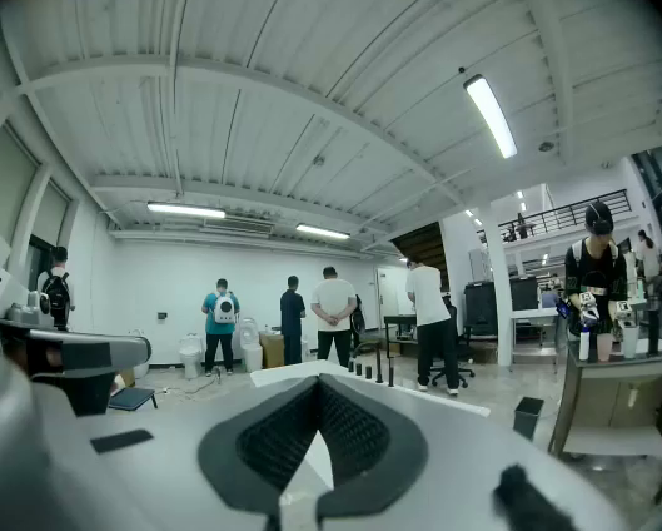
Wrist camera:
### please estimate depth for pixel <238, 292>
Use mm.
3777 mm

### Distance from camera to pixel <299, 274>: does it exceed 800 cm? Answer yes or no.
no

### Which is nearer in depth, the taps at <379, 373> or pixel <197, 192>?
the taps at <379, 373>

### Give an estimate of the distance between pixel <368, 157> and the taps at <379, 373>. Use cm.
243.8 cm

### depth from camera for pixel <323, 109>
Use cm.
143.0 cm

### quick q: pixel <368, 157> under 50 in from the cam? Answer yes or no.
no

